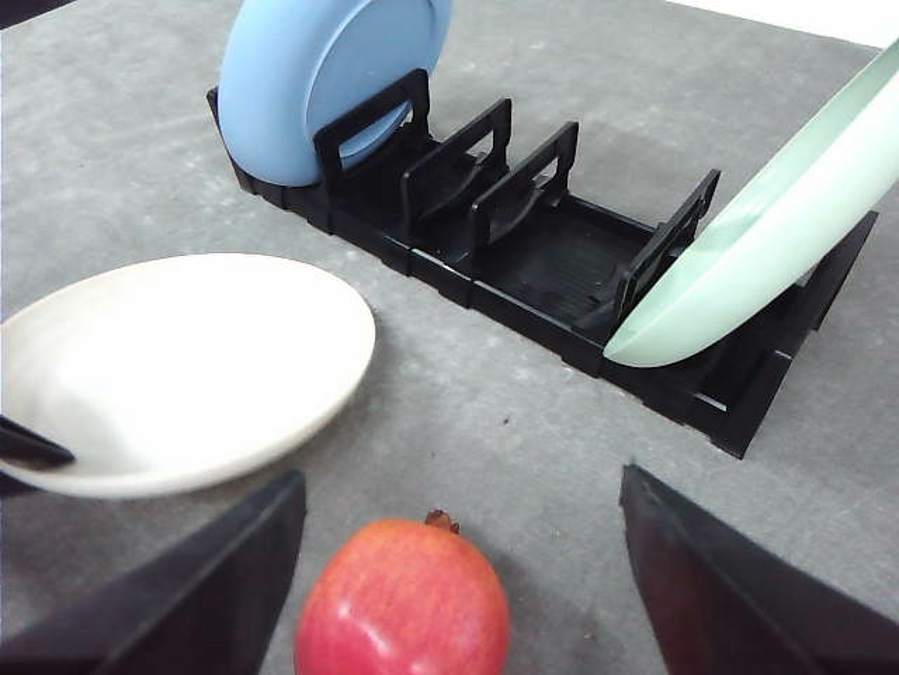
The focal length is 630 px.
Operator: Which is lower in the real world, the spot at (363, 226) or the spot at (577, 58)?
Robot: spot at (577, 58)
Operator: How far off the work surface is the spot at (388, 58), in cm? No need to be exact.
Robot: 10
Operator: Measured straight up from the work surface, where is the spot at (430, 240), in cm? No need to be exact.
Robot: 2
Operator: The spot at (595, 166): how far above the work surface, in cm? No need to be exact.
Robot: 0
